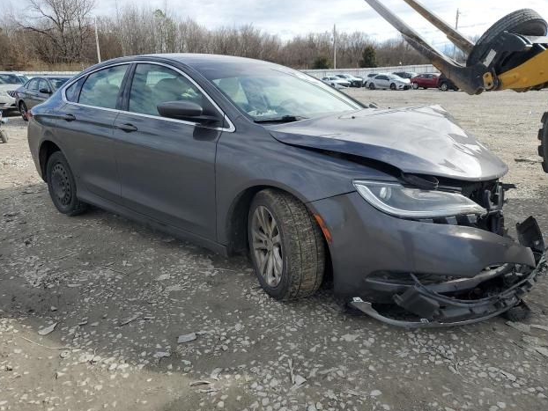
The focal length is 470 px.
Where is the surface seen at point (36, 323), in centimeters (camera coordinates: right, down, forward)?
(-153, 76, 306)

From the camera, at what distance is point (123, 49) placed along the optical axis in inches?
2462

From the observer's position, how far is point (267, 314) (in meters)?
3.03

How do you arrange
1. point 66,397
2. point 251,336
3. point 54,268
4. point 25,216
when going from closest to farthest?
point 66,397
point 251,336
point 54,268
point 25,216

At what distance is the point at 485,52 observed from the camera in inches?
157

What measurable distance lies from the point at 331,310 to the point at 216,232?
3.19ft

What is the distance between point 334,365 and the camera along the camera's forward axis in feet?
8.25

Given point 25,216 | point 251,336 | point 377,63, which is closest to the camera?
point 251,336

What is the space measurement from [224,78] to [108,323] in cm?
192

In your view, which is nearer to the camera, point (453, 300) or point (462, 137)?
point (453, 300)

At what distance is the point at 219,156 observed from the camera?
3210 millimetres

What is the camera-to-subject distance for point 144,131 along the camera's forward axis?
3.79 m

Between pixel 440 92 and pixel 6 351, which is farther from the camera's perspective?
pixel 440 92

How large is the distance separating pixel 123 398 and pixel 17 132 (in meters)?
12.9

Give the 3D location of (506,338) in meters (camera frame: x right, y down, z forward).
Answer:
(1.33, 0.76, 2.69)

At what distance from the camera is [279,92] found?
3.71 meters

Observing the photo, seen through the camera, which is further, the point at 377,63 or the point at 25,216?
the point at 377,63

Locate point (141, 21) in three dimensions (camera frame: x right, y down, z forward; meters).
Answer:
(-18.19, -25.27, 64.86)

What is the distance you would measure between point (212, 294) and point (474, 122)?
11.8 meters

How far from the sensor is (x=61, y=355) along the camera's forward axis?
271 centimetres

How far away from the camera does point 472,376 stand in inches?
94.1

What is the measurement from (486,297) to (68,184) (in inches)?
164

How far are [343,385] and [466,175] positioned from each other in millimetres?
1318
